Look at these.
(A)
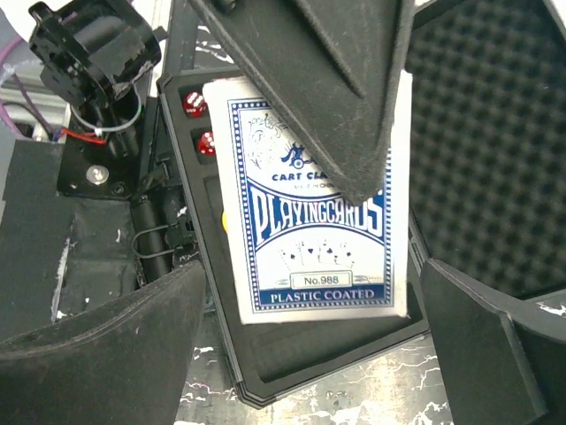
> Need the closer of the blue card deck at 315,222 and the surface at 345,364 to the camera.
blue card deck at 315,222
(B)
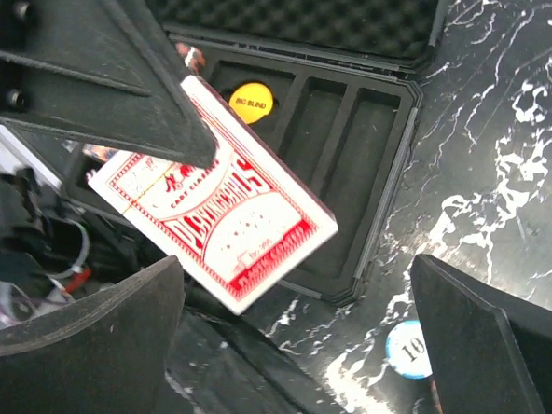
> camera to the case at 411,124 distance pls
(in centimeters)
34.2
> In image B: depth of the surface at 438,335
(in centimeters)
11.8
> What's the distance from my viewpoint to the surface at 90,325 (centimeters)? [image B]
8.6
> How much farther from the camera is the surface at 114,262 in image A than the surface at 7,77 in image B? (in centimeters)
23.8
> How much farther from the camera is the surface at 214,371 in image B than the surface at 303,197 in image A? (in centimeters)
26.0
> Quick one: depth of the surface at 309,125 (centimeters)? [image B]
39.4
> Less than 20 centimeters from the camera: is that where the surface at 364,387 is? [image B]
no
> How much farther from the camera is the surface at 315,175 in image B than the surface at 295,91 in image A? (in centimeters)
23.9
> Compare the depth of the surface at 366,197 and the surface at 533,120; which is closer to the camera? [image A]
surface at 366,197
